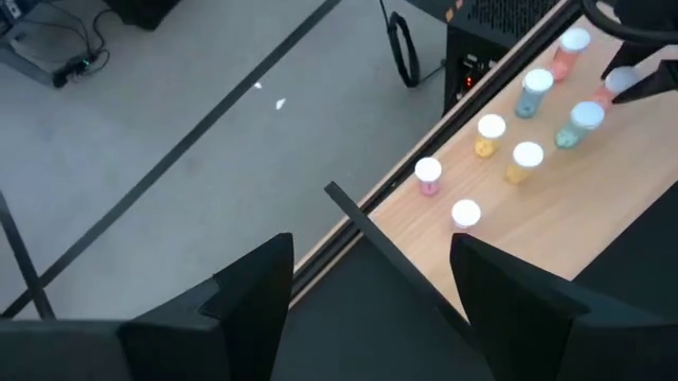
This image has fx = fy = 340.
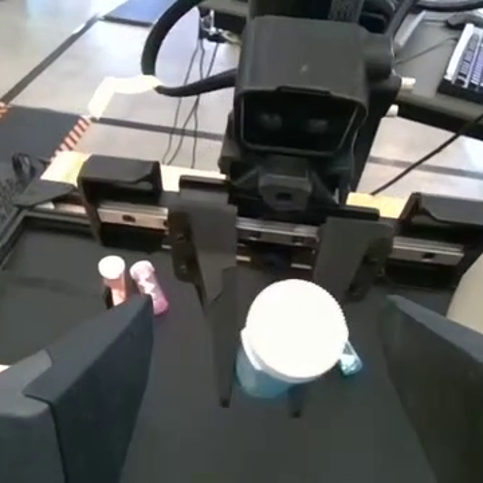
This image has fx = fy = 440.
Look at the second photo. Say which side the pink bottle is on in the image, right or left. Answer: left
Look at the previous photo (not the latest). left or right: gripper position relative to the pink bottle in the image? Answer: left
